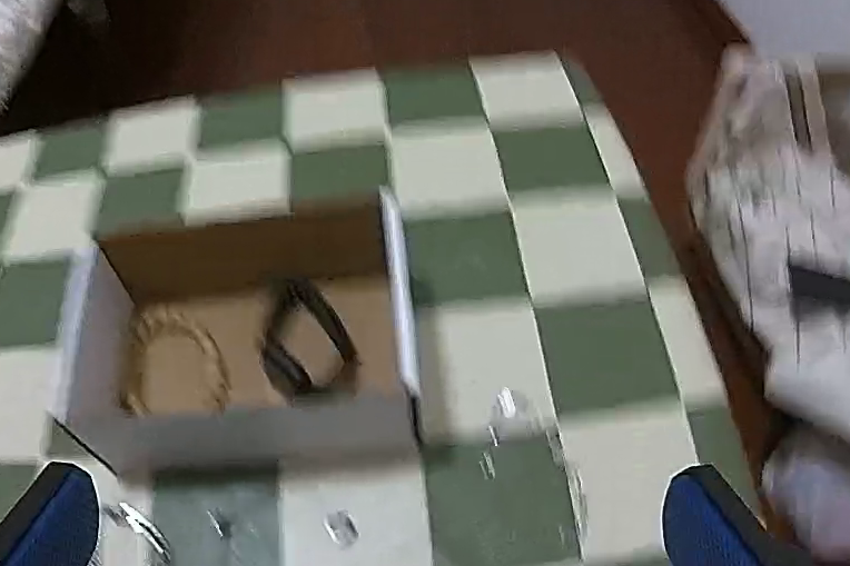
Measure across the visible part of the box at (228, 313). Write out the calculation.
True size ~ 13.4 cm
Opposite edges: (219, 223), (243, 464)
Size in pixels = sqrt((243 - 219)**2 + (464 - 223)**2) = 242 px
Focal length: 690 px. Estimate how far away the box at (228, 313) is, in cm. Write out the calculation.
Depth = focal length * true size / size in pixels = 690 * 13.4 / 242 = 38.2 cm
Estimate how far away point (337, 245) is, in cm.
39.6
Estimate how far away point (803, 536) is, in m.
0.636
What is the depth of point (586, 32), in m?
1.289
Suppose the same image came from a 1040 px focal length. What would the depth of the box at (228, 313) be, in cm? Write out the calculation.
Depth = focal length * true size / size in pixels = 1040 * 13.4 / 242 = 57.6 cm
